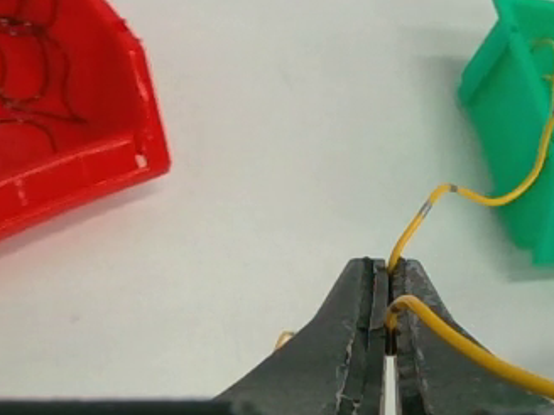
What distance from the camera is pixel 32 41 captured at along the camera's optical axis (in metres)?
0.441

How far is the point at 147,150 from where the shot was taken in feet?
1.275

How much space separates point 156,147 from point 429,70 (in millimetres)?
236

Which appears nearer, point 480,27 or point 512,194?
point 512,194

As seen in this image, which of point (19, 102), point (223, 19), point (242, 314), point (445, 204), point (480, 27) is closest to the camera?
point (242, 314)

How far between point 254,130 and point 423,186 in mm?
114

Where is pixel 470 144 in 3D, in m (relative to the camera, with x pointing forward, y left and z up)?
(0.502, -0.137, 0.045)

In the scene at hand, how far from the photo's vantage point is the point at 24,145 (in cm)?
41.6

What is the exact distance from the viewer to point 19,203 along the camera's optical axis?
361mm

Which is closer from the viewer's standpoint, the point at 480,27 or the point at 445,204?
the point at 445,204

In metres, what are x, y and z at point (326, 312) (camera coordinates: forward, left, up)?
(0.110, -0.008, -0.016)

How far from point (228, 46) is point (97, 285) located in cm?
19.2

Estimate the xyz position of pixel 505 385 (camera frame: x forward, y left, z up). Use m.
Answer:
(0.078, -0.025, -0.020)

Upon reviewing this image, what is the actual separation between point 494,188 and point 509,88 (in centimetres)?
6.8

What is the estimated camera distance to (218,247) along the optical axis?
41.4cm

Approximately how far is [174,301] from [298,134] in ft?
0.457

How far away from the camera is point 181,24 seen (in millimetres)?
497

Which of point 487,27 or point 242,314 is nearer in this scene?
point 242,314

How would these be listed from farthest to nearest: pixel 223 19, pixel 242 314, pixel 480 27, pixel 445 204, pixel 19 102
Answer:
1. pixel 480 27
2. pixel 223 19
3. pixel 445 204
4. pixel 19 102
5. pixel 242 314

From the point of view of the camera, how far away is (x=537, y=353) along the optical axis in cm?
42.4

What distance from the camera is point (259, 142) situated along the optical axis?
1.508ft

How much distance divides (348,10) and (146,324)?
0.945 ft

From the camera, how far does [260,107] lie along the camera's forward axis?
18.69 inches
